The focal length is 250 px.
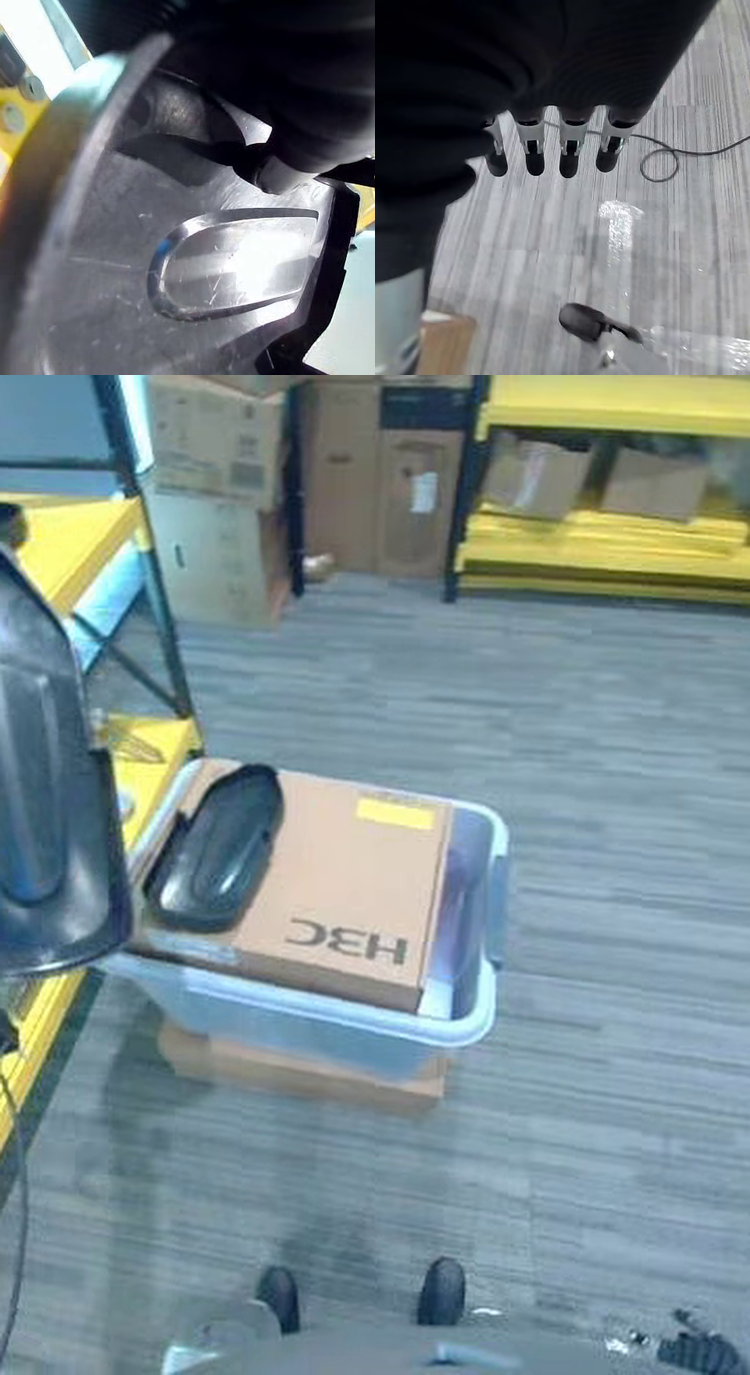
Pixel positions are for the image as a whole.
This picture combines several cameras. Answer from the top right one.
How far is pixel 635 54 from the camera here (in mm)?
76

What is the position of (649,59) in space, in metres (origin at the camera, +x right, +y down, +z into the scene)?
(0.026, -0.038, 0.080)

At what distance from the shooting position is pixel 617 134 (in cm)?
16.0

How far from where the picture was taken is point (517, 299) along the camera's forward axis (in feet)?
1.822

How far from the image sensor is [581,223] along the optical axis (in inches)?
23.97

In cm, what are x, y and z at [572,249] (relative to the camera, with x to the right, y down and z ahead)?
(2.2, 14.7, 58.5)

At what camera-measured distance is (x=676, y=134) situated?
68.2 cm

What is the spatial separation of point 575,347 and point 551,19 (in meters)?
0.577

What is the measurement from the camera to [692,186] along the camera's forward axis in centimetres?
61.5

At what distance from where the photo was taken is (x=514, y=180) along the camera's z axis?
679mm

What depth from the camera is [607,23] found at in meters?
0.065

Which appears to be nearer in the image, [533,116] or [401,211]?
[401,211]

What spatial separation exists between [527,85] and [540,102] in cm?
1.6

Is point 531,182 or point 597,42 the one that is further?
point 531,182

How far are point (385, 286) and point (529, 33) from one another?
0.336ft

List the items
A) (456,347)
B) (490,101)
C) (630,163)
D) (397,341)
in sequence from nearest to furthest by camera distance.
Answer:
(490,101)
(397,341)
(456,347)
(630,163)

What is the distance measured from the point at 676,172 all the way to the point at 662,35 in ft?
2.023

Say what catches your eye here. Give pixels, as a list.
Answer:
- grey floor [710,234]
